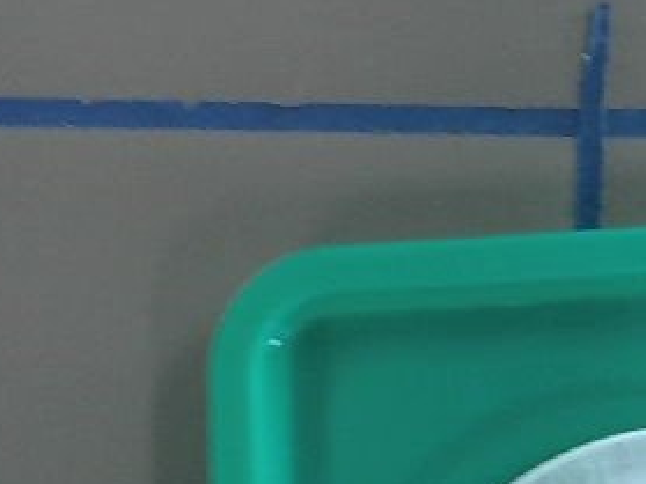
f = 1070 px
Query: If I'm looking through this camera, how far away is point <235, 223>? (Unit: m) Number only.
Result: 0.351
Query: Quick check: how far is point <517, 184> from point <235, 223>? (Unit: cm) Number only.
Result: 9.5
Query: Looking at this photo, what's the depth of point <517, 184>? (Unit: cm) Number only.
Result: 35.8
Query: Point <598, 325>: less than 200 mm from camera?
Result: no
